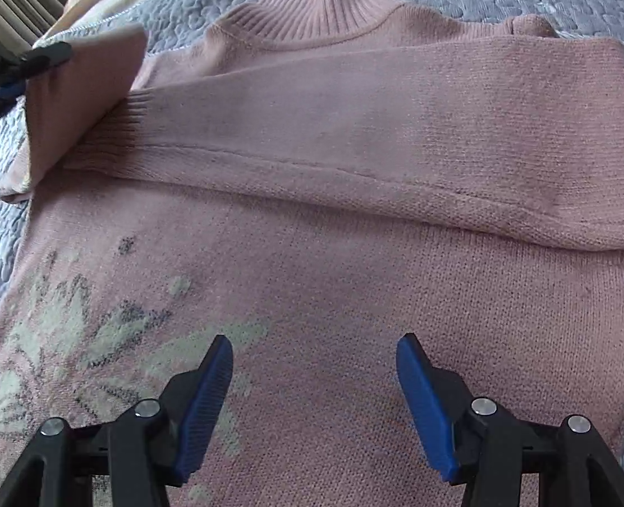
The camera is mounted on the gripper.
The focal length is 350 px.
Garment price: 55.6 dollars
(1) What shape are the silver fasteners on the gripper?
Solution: The silver fasteners on the gripper are round.
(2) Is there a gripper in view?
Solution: Yes, there is.
(3) Estimate the camera's range to the point at (567, 32).
Solution: 17.2 cm
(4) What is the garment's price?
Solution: 55.6 dollars
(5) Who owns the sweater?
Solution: The photo can't show who owns the sweater.
